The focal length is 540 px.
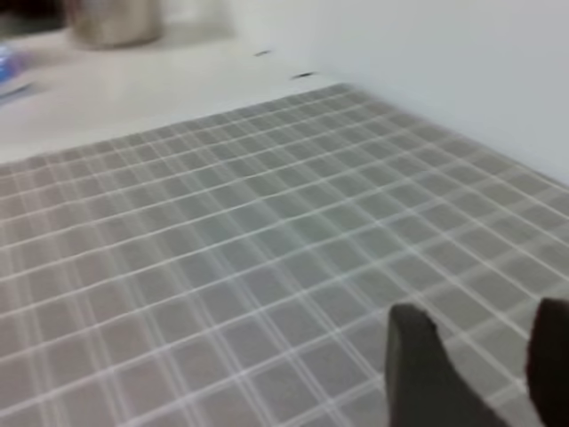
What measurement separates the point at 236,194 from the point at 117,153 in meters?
0.191

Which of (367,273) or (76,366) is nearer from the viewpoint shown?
(76,366)

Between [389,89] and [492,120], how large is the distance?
180mm

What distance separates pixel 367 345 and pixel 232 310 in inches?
4.24

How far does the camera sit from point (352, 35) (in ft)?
2.636

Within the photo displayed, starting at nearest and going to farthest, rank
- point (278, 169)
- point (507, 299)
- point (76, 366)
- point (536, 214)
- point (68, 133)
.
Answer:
point (76, 366) < point (507, 299) < point (536, 214) < point (278, 169) < point (68, 133)

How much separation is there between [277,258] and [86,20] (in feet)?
2.645

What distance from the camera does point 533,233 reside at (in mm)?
504

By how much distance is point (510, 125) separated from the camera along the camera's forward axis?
606mm

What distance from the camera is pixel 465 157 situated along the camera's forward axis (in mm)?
639

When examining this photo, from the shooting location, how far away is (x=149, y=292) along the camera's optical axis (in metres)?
0.447

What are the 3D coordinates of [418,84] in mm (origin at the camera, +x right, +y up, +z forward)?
(187, 189, 713)

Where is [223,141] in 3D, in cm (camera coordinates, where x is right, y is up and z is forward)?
(-6.7, 11.2, 69.8)

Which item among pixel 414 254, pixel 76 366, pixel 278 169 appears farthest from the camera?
pixel 278 169

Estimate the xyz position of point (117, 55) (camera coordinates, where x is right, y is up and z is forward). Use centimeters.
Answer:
(-30.8, 33.8, 106.6)

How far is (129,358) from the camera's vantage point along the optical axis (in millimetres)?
387

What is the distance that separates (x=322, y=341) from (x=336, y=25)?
58.8 centimetres

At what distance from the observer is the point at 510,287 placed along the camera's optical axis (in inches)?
17.34

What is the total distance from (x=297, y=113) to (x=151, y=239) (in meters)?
0.349

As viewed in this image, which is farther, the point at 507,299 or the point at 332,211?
the point at 332,211

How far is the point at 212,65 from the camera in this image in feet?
3.275

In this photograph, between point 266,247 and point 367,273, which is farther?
point 266,247

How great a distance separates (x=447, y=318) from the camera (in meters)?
0.413
